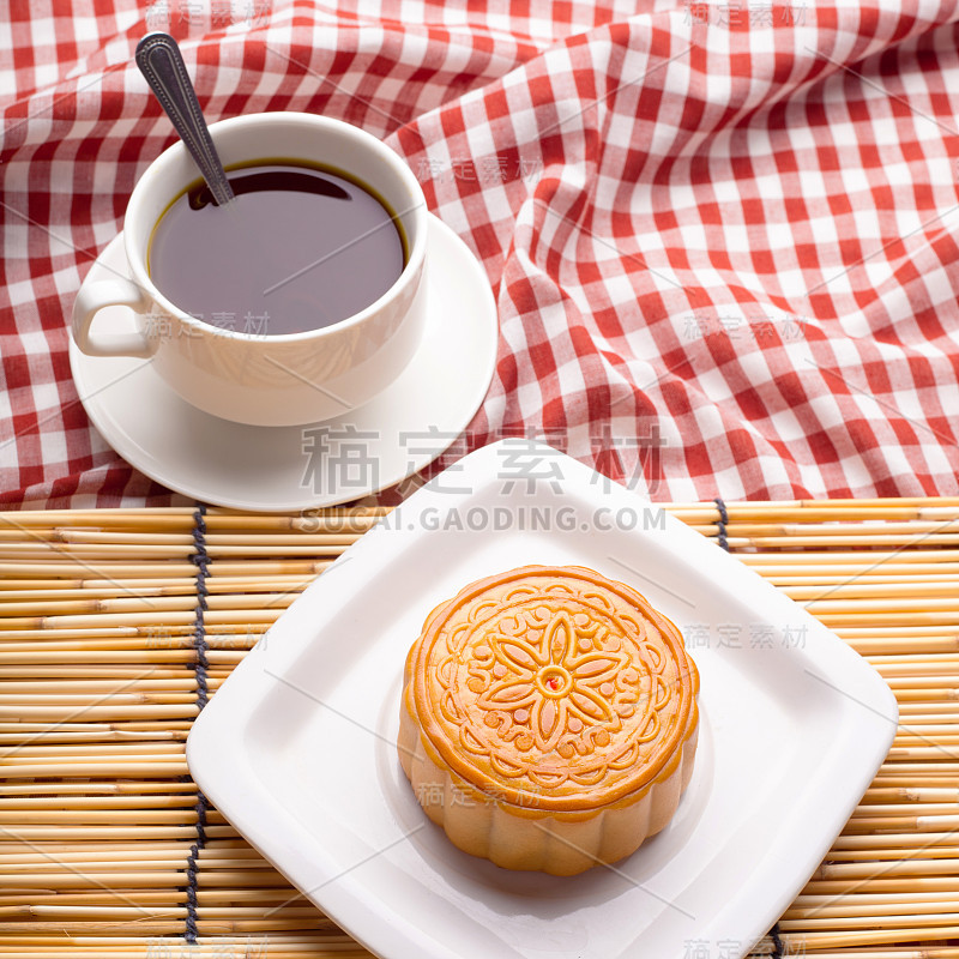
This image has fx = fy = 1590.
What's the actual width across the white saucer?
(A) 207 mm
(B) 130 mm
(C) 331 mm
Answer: (B) 130 mm
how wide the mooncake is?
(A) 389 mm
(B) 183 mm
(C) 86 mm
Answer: (C) 86 mm
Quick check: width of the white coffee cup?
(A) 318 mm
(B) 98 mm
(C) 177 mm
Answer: (B) 98 mm
